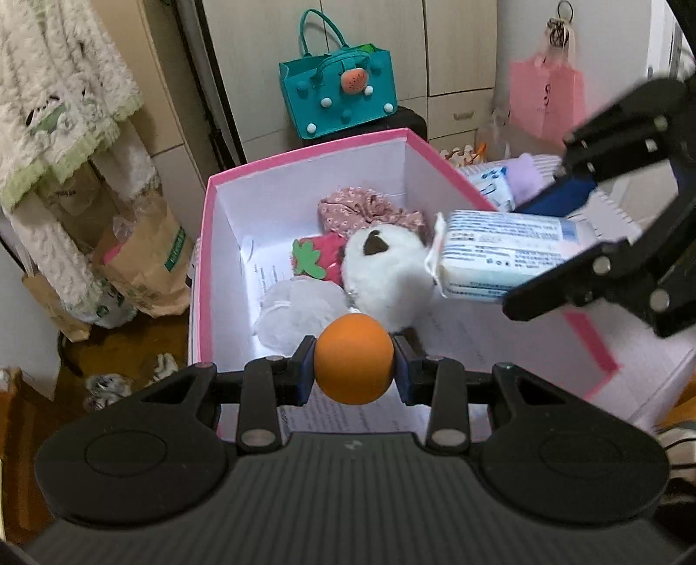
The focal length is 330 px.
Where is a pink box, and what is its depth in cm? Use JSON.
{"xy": [304, 172], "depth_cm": 29.8}
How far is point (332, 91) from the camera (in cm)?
72.5
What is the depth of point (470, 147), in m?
1.212
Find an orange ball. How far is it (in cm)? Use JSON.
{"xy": [355, 358], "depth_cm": 13.1}
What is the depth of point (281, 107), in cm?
87.5
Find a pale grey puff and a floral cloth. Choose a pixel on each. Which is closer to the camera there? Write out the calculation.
Pale grey puff: at (300, 311), depth ~ 22.1 cm
Floral cloth: at (363, 208), depth ~ 30.4 cm
Compare the depths: 22.1 < 30.4
Answer: pale grey puff
